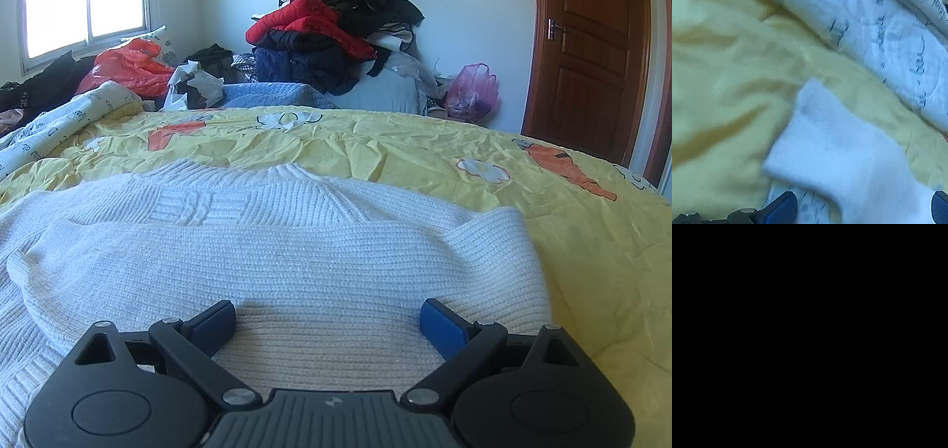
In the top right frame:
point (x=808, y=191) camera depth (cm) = 16.0
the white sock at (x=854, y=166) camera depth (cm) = 17.0
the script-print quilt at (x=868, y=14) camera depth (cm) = 26.9
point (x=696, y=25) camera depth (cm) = 14.7
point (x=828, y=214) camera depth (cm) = 16.3
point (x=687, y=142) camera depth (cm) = 12.0
